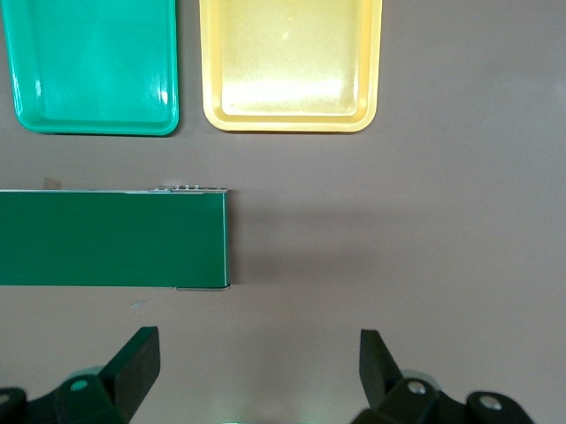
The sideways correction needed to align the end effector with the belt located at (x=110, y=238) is 25 centimeters left.
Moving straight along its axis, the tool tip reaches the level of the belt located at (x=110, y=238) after 36 centimeters.
